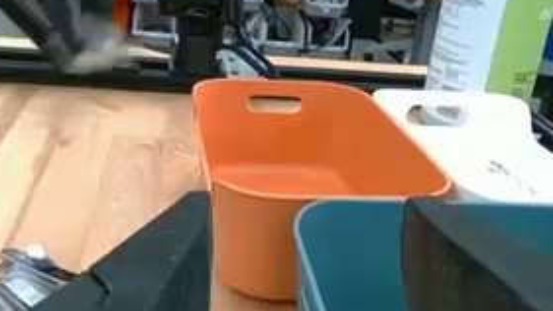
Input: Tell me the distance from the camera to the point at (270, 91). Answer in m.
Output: 0.536
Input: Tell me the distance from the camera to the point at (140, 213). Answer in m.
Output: 0.471
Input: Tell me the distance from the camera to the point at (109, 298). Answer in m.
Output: 0.068
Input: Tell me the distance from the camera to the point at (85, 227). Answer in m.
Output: 0.443
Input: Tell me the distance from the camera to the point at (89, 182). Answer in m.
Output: 0.502
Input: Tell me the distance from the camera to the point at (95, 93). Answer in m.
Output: 0.688
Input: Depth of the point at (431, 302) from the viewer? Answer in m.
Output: 0.093
